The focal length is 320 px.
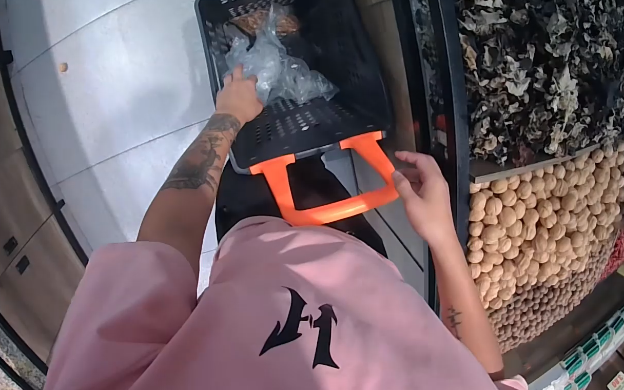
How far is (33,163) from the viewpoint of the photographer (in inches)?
44.43

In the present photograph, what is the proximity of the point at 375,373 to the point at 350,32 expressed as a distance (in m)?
0.80

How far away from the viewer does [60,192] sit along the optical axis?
1227mm

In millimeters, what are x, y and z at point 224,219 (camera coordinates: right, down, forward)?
(-166, 46, 583)

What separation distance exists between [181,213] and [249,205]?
261 millimetres

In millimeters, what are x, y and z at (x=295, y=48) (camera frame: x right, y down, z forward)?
(-61, -514, 1017)

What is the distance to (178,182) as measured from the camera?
350 mm

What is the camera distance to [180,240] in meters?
0.32

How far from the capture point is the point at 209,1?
25.75 inches

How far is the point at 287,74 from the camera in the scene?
99.8cm

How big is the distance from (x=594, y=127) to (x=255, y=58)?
79.6 cm

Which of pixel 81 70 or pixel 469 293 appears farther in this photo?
pixel 81 70

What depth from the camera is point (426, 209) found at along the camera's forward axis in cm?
38.8

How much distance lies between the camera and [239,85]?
54.9 centimetres

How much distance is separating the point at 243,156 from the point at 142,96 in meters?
0.75

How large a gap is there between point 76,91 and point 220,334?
4.741ft

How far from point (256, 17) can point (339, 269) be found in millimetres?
954

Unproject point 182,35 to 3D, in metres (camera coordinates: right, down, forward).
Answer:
(-0.521, -0.642, 1.067)

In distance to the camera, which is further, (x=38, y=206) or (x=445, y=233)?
(x=38, y=206)

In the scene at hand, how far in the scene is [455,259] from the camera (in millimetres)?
375
